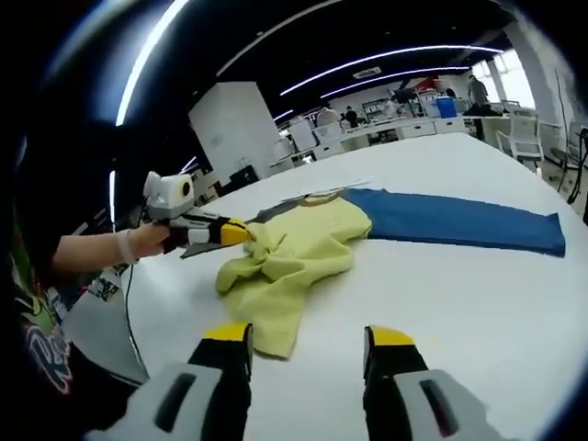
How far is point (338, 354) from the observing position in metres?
0.14

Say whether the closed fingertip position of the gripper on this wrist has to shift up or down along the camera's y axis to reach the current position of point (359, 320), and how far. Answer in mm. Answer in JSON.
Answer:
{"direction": "down", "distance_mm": 21}

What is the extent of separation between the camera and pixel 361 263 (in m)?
0.22

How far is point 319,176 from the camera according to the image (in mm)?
703

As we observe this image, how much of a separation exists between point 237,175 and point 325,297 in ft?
9.41

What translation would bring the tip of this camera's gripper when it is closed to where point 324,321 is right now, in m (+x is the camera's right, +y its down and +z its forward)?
(0.007, 0.027, 0.043)

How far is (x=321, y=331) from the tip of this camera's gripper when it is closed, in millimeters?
48

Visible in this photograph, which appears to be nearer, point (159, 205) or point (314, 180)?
point (159, 205)

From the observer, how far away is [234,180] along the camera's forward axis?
275.3 cm

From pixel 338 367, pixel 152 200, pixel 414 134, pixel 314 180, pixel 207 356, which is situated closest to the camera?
pixel 207 356

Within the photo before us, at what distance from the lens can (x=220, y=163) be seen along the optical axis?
289.8cm

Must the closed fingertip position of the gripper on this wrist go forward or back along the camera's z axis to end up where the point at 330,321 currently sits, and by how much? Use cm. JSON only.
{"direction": "forward", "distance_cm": 4.0}

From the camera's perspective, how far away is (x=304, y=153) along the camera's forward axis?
237.7 cm

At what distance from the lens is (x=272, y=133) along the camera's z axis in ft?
10.08

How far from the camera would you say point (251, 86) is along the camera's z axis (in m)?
2.67

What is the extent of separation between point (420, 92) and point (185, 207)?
22.091 ft

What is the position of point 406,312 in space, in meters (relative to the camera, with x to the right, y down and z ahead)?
(0.087, 0.067, 0.141)

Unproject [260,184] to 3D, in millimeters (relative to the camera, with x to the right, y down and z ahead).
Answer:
(-283, -321, 1182)

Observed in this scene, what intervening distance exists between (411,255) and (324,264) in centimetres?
9.9

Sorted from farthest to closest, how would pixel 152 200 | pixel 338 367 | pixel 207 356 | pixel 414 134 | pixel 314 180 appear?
pixel 414 134, pixel 314 180, pixel 152 200, pixel 338 367, pixel 207 356

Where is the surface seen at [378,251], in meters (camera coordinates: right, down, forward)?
(0.091, 0.020, 0.225)

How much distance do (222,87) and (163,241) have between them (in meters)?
3.19

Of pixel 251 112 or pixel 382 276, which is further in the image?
pixel 251 112

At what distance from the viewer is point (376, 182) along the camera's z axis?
1.416 ft

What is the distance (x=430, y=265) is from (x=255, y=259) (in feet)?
0.73

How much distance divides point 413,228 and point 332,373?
20.0 centimetres

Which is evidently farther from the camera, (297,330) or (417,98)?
(417,98)
